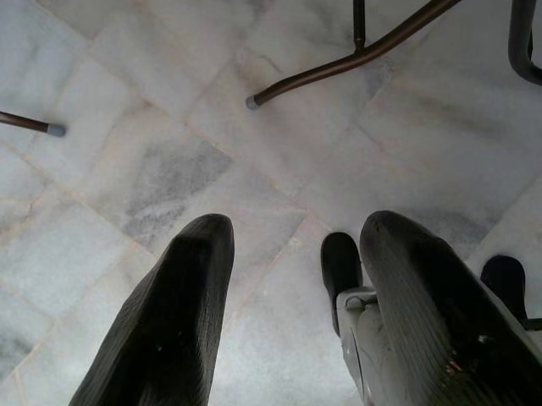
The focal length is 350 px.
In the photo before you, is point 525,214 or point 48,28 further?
point 48,28

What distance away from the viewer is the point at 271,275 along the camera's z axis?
67.4 cm

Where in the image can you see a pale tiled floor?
(128,128)

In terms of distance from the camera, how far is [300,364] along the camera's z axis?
0.65m

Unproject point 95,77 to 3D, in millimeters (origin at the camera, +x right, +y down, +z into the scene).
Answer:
(-392, -275, 748)

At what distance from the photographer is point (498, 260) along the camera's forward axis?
0.64 m

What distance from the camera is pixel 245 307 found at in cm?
67.3

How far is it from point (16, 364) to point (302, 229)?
0.65 m

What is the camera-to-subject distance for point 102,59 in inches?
29.57

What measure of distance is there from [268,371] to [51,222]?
1.800ft

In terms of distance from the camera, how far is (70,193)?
0.73 meters

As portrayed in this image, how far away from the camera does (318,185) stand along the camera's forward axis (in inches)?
26.77

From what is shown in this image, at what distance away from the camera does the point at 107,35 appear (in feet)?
2.48

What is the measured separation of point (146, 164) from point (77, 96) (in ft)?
0.74

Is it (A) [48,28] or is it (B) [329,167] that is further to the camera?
(A) [48,28]

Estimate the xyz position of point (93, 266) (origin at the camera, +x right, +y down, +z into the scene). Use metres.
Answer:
(-0.376, 0.131, 0.710)

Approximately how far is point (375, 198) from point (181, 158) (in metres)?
0.40
